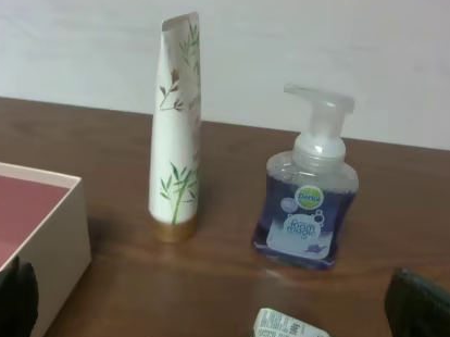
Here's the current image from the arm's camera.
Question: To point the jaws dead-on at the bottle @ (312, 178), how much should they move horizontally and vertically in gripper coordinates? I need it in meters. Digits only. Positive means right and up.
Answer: 0.082, -0.060

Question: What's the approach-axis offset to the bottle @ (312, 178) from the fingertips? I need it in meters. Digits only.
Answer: 0.188

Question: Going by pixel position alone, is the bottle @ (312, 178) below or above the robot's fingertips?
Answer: above

